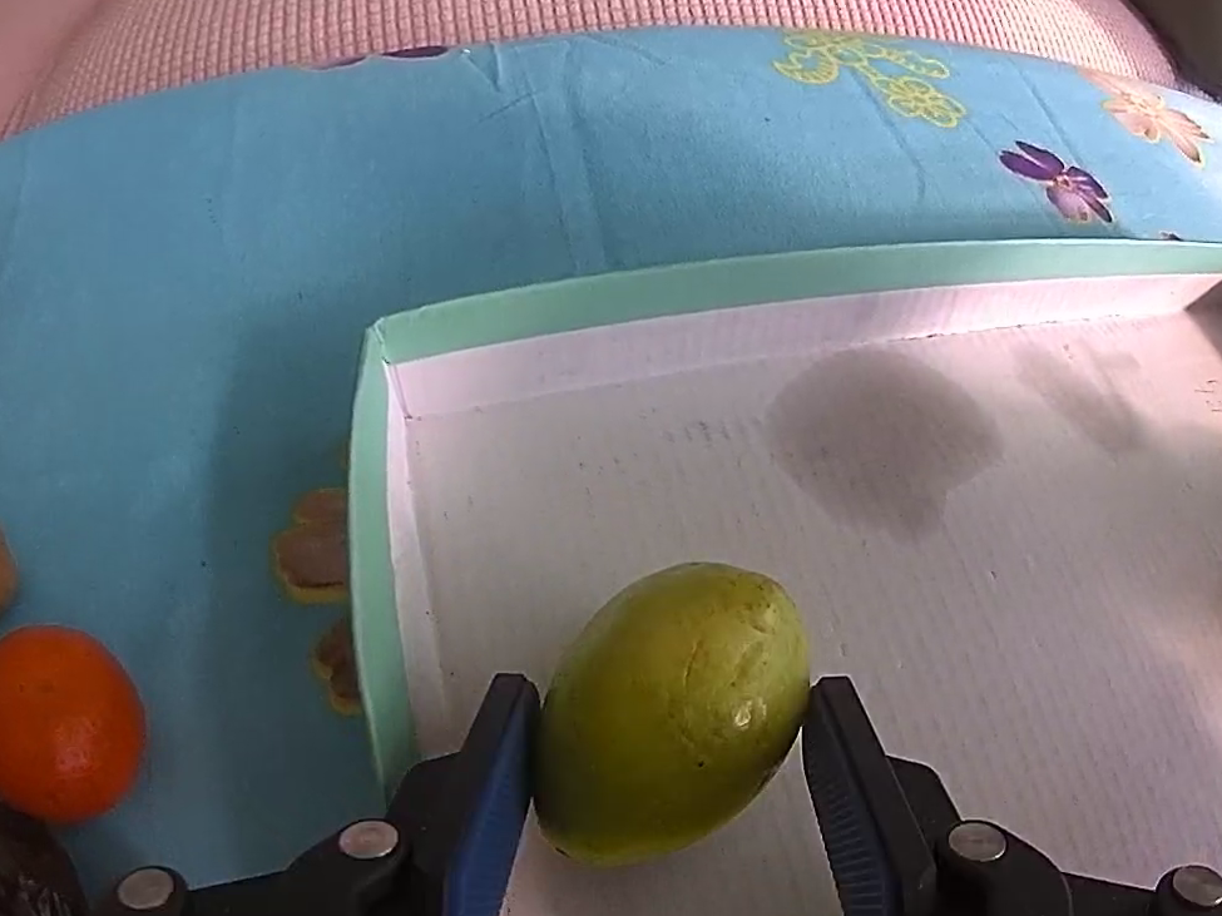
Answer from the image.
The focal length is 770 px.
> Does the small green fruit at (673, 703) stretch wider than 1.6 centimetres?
yes
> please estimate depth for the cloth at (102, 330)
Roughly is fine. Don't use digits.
seventeen centimetres
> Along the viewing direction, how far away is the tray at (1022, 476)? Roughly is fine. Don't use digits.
eighteen centimetres
